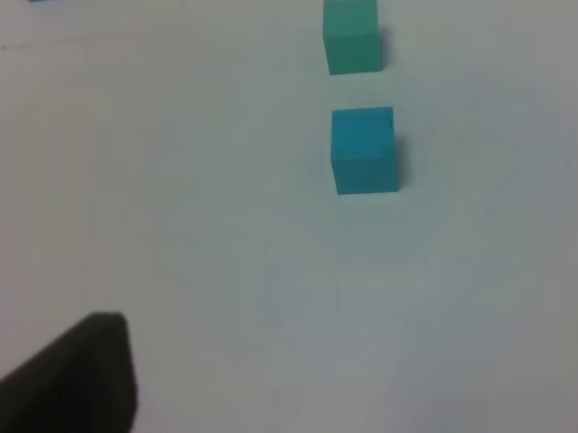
the blue block at [365, 149] side-to-side offset from the gripper axis (inches):
right by 0.8
the green block at [352, 33] left/right from fingers (inches):
right by 0.7
the blue block at [365, 149] depth (inches):
14.8
remaining stroke from the fingertips to the green block at [352, 33] (inches):
13.4
